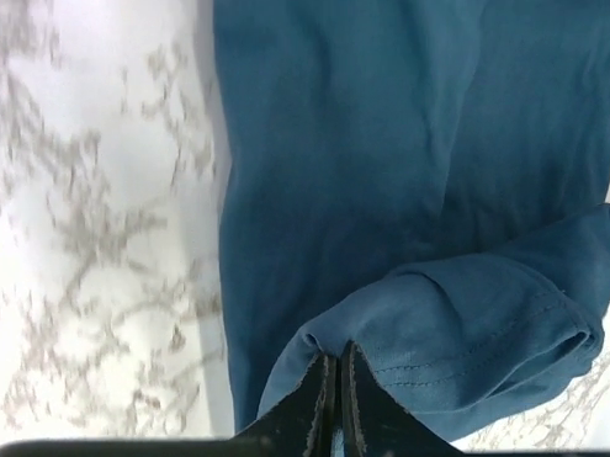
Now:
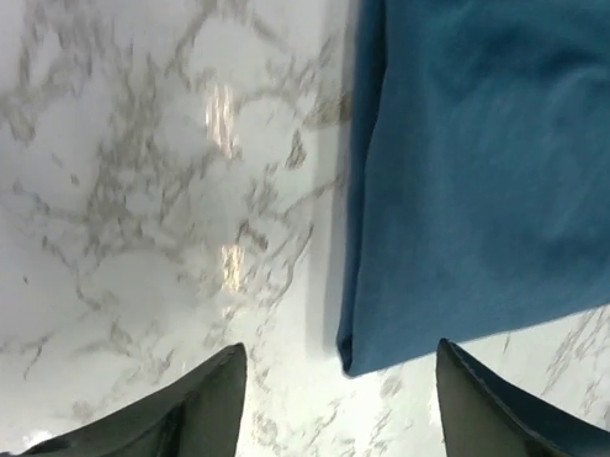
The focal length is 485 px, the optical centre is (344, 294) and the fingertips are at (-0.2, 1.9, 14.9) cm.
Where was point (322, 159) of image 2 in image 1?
[201, 340]
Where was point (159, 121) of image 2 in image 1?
[57, 337]
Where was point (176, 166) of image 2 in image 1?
[75, 363]
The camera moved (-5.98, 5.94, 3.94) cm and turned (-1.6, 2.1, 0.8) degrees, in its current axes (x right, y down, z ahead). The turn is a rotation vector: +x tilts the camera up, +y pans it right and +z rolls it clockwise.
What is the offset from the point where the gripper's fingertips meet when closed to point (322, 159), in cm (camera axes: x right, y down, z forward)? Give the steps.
In image 1: (201, 340)
Lens distortion: small
Without the rotation = (201, 340) rotated by (1.6, -2.1, -0.8) degrees = (182, 329)
Shift in y = 329 − 159 = 170 px
Pixels from centre = 329 − 294 = 35 px
Depth = (focal length × move down − pixels from centre × move ahead) ÷ shift = (485 × 5.94 − 35 × 3.94) ÷ 170 = (2880.9 − 137.9) ÷ 170 = 2743 ÷ 170 = 16.1 cm
Right of the camera = (x − centre x) × depth ÷ focal length = (322 − 344) × 16.1 ÷ 485 = -0.7 cm
Down from the camera = (y − centre y) × depth ÷ focal length = (159 − 294) × 16.1 ÷ 485 = -4.5 cm
Offset = (right, down, depth) − fingertips = (-0.7, -4.5, 16.1) − (-0.2, 1.9, 14.9) = (-0.5, -6.4, 1.2) cm
If I closed now, would that point be between the fingertips? no
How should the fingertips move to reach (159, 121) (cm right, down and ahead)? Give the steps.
In image 1: (57, 337)
Lens distortion: small
Without the rotation = (57, 337) rotated by (1.6, -2.1, -0.8) degrees = (34, 328)
Shift in y = 328 − 121 = 207 px
Pixels from centre = 328 − 294 = 34 px
Depth = (focal length × move down − pixels from centre × move ahead) ÷ shift = (485 × 5.94 − 34 × 3.94) ÷ 207 = (2880.9 − 133.96) ÷ 207 = 2746.94 ÷ 207 = 13.3 cm
Right of the camera = (x − centre x) × depth ÷ focal length = (159 − 344) × 13.3 ÷ 485 = -5.1 cm
Down from the camera = (y − centre y) × depth ÷ focal length = (121 − 294) × 13.3 ÷ 485 = -4.7 cm
Offset = (right, down, depth) − fingertips = (-5.1, -4.7, 13.3) − (-0.2, 1.9, 14.9) = (-4.9, -6.6, -1.6) cm
If I closed now, would that point be between the fingertips? no
